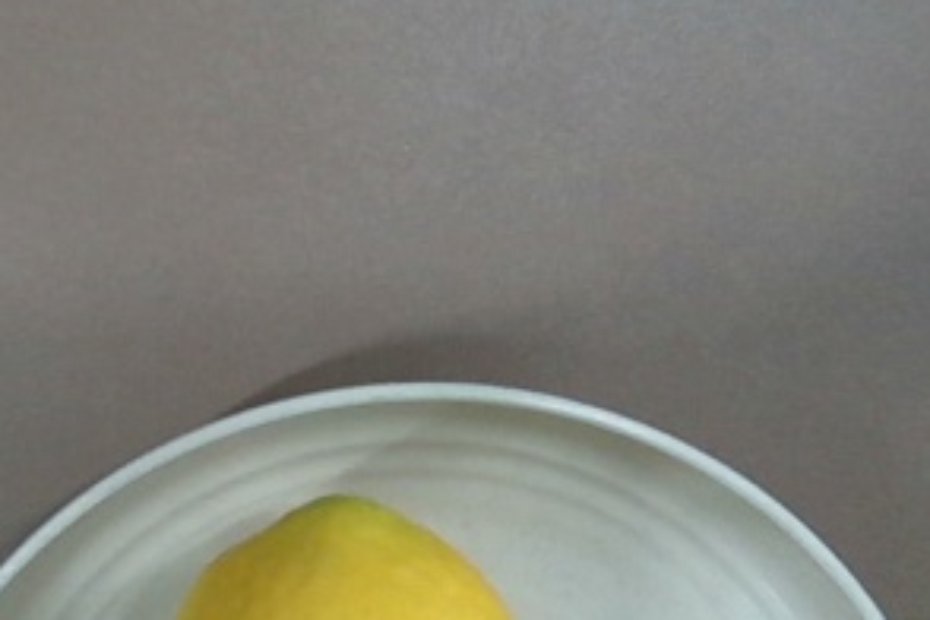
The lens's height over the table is 23.4 centimeters.
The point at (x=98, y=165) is 0.0 centimeters above the table.
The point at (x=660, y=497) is 1.6 centimeters above the table.
